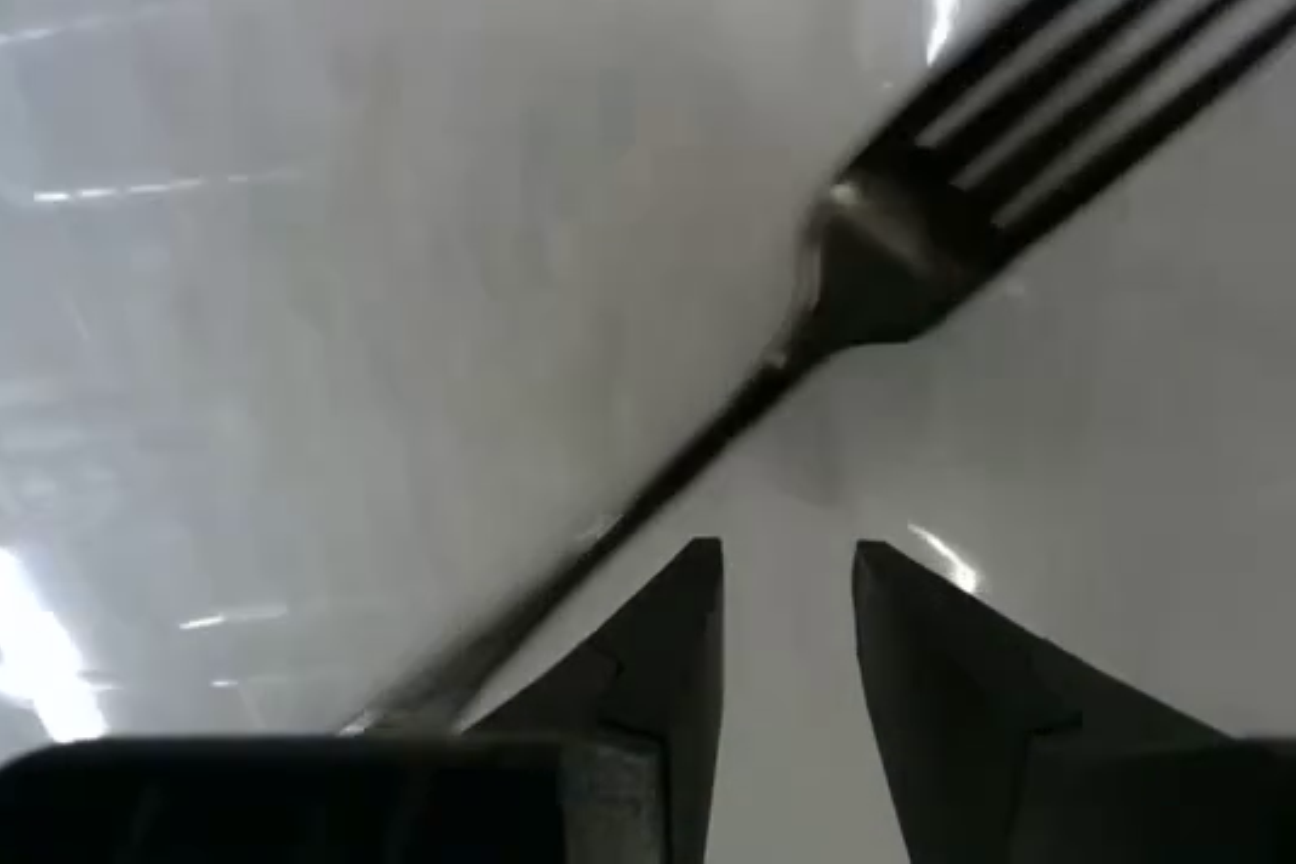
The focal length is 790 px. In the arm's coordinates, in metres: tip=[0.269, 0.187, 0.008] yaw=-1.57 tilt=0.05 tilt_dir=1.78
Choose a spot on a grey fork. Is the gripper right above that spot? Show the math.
Grey fork: pixel (916, 236)
Where the gripper would land: (790, 532)
Offset right in the picture ≈ 0.015 m
Offset up in the picture ≈ 0.044 m
Picture right, in the arm's axes = (cos(yaw), sin(yaw)) = (cos(-1.57), sin(-1.57)) = (0.001, -1.000)
Picture up, in the arm's axes = (-sin(yaw), cos(yaw)) = (1.000, 0.001)
Move = offset right × picture right + offset up × picture up = 0.015 × (0.001, -1.000) + 0.044 × (1.000, 0.001) = (0.044, -0.015) m
Goal = tip + move = (0.269, 0.187) + (0.044, -0.015) = (0.313, 0.172) m
Length of the move = √(0.044² + (-0.015)²) = 0.046 m
Lined up (within 0.02 m)? 0.046 ≥ 0.02, so no
